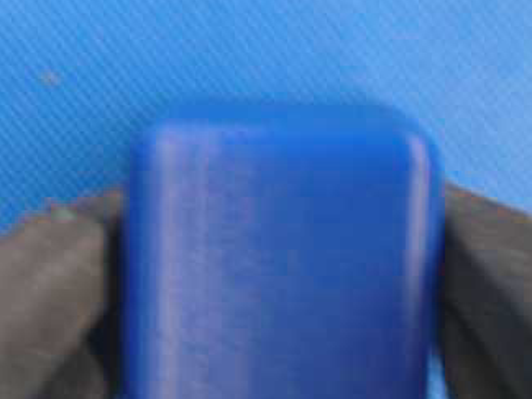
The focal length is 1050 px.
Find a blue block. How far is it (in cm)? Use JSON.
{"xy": [279, 271], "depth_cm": 12.7}
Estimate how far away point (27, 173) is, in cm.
16.1
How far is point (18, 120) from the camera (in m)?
0.159
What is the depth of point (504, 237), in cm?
12.6
